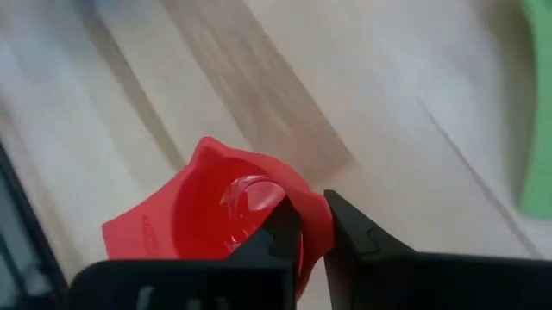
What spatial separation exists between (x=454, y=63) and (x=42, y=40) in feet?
0.936

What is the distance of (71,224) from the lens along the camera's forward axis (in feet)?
0.690

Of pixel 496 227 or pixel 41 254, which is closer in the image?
pixel 496 227

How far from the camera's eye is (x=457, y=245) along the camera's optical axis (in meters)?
0.132

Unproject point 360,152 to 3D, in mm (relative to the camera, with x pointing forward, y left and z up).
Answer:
(146, -41, 2)

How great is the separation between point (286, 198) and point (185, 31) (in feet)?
0.459

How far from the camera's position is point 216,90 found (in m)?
0.171

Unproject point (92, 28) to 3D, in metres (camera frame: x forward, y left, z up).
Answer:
(0.201, 0.137, 0.093)

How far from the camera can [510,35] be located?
0.125m

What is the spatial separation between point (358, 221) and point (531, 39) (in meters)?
0.122

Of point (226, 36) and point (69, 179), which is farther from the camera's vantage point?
point (69, 179)

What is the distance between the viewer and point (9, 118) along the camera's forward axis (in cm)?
22.9

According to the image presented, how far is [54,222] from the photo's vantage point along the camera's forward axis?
21.5cm

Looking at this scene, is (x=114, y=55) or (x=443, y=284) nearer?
(x=443, y=284)

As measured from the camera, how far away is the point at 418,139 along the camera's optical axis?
137 mm

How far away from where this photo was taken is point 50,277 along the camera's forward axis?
0.699ft

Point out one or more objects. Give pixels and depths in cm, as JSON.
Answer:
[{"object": "red measuring cup", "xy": [226, 214], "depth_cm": 10.6}]

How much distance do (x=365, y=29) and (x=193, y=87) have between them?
4.18 inches
